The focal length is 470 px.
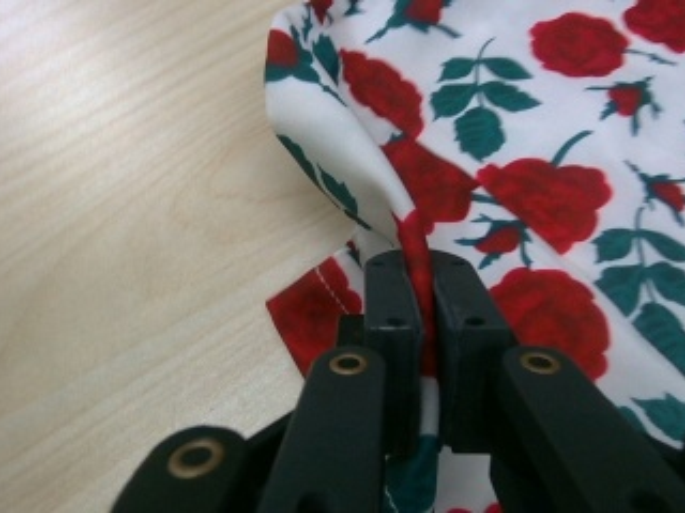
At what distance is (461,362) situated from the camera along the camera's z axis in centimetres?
7.2

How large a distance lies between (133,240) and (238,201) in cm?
3.0

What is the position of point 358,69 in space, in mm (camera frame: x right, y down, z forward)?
(5, -57, 140)

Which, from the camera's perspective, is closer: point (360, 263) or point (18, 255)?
point (360, 263)

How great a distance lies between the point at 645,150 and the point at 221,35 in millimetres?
138

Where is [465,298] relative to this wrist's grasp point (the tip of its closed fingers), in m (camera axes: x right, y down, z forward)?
(0.004, 0.000, -0.032)

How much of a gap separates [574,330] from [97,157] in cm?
13.8

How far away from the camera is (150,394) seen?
0.370 feet

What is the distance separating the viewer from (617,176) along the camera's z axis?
0.374ft

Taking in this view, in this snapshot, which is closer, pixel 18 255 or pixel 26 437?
pixel 26 437

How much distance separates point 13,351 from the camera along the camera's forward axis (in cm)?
12.0

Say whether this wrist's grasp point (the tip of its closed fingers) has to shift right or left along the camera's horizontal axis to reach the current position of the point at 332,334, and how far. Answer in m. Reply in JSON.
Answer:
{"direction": "left", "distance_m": 0.020}

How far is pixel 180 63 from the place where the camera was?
0.157 meters

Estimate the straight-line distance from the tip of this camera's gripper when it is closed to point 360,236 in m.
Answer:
0.019

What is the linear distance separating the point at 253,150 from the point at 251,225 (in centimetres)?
2.5

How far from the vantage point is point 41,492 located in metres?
0.106

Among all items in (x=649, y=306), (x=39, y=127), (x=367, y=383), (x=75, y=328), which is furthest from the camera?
(x=39, y=127)

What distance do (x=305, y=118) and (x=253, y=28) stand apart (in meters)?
0.080

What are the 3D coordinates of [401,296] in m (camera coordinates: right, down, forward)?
(0.010, 0.007, 0.081)

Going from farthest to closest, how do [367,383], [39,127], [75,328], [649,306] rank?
[39,127]
[75,328]
[649,306]
[367,383]

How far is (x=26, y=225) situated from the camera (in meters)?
0.135

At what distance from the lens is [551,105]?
0.423 ft

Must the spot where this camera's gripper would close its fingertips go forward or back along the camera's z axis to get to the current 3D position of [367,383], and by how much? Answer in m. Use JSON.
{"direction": "back", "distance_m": 0.050}

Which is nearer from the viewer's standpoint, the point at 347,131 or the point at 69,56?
the point at 347,131

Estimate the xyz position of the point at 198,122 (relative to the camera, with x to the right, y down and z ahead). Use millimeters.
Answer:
(-44, -41, 146)

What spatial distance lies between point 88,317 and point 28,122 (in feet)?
0.236

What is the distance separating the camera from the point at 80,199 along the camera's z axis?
137 mm
